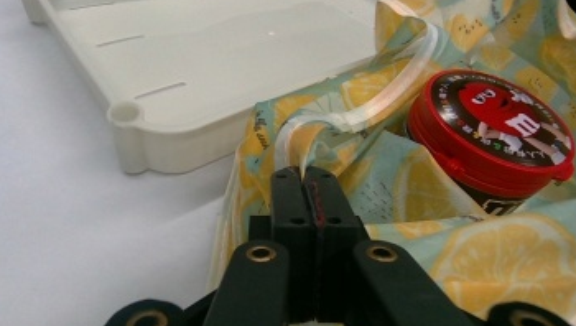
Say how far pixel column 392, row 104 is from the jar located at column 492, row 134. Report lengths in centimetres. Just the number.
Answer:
4.3
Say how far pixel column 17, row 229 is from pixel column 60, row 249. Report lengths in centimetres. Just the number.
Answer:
2.3
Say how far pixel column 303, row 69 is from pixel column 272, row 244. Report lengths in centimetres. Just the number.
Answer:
22.6
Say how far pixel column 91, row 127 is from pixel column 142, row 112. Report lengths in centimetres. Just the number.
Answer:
5.9
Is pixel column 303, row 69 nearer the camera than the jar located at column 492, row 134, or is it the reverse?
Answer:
jar located at column 492, row 134
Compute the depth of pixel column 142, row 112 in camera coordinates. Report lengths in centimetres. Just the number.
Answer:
16.5
